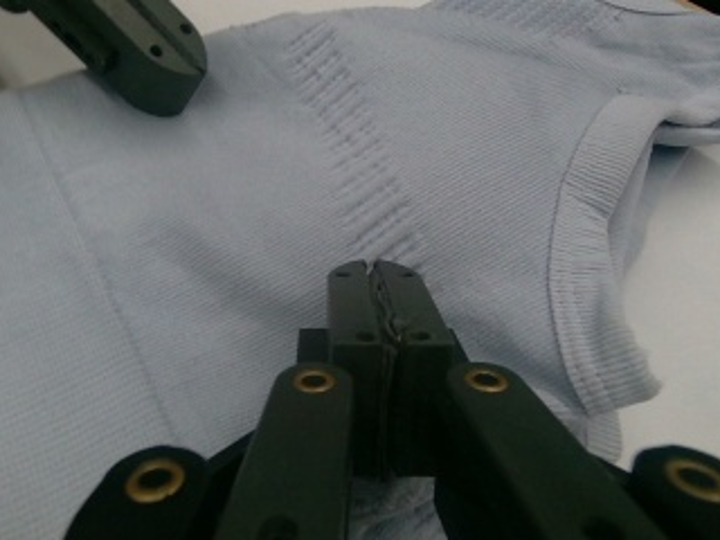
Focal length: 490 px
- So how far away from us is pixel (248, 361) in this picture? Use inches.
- 3.3 in
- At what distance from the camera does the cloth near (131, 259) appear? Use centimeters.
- 8.9 cm
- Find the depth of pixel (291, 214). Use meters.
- 0.096 m
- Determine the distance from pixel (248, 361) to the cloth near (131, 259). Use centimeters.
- 3.0 cm
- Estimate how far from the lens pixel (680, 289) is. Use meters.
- 0.162 m
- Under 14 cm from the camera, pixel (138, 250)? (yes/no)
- yes
